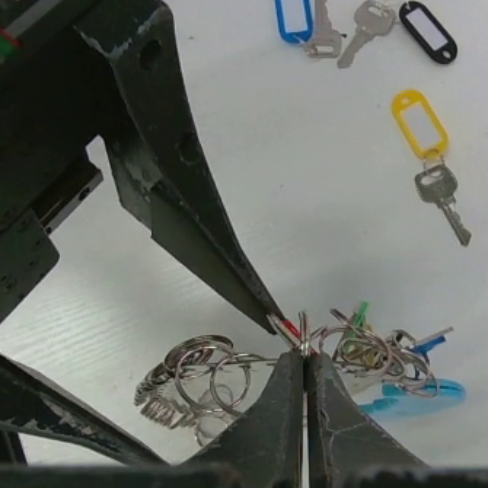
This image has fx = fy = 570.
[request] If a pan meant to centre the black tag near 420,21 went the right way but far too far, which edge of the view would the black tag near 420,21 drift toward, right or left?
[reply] left
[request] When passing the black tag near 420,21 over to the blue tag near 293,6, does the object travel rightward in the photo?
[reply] no
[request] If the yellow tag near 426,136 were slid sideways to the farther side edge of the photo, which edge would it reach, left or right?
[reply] left
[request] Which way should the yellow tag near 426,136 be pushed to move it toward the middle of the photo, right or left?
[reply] left
